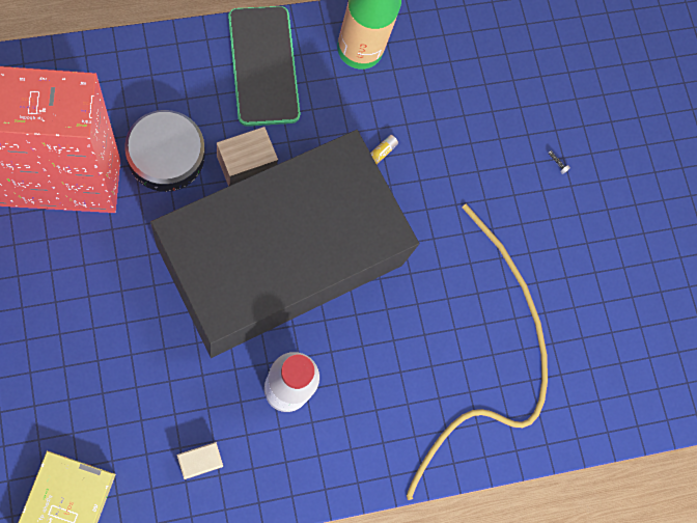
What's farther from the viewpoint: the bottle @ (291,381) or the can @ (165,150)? can
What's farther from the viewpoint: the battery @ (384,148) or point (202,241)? battery @ (384,148)
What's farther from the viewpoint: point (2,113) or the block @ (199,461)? block @ (199,461)
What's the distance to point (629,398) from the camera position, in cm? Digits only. 101.8
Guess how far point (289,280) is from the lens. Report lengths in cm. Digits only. 90.2
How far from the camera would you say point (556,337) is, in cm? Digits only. 102.4
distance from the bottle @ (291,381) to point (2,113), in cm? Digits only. 34.4
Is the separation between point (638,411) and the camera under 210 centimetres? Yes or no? yes
